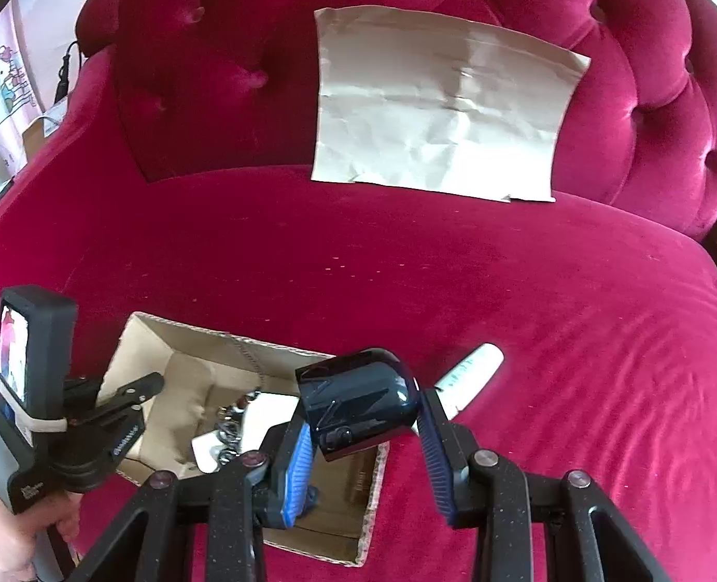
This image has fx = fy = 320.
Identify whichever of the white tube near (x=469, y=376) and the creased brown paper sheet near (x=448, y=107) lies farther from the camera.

The creased brown paper sheet

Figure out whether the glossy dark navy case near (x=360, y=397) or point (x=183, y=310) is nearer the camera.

The glossy dark navy case near (x=360, y=397)

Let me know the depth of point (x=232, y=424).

About 20.1 cm

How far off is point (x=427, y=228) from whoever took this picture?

About 32.8 cm

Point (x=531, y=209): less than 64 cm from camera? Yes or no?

Yes

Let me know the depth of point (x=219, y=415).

About 20.7 cm

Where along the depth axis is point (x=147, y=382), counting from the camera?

About 22.1 cm

